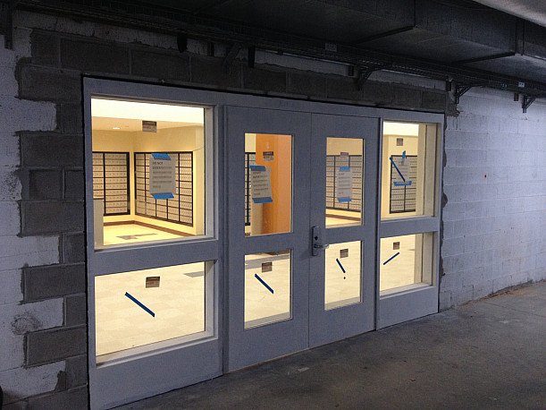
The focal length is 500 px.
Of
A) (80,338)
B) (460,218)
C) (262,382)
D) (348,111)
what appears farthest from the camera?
(460,218)

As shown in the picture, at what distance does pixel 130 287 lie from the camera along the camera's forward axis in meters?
3.53

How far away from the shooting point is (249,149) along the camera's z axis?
12.5 feet

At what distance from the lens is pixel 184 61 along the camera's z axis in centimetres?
340

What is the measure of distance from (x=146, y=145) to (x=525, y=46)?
130 inches

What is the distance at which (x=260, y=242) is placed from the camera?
12.8 feet

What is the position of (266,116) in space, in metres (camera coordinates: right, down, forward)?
(-0.05, -0.69, 3.87)

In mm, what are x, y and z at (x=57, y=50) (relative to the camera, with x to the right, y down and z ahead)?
(-1261, -903, 2902)

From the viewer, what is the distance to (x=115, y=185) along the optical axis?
354 centimetres

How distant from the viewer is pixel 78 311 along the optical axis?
3.07 metres

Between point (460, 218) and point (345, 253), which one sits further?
point (460, 218)

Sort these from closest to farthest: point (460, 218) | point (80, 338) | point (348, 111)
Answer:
point (80, 338), point (348, 111), point (460, 218)

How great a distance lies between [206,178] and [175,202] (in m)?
0.30

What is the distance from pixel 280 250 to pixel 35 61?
7.23 feet

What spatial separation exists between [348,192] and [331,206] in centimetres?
24

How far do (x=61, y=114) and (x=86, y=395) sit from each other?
1.75m

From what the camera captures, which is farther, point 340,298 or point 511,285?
point 511,285

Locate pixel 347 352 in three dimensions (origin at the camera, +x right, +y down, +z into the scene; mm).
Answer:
(637, 1262, 4254)

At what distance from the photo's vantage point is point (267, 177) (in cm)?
396

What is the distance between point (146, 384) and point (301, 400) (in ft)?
3.51

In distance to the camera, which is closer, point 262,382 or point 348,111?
point 262,382

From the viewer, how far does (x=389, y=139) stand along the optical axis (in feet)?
16.0

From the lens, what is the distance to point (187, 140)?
365cm
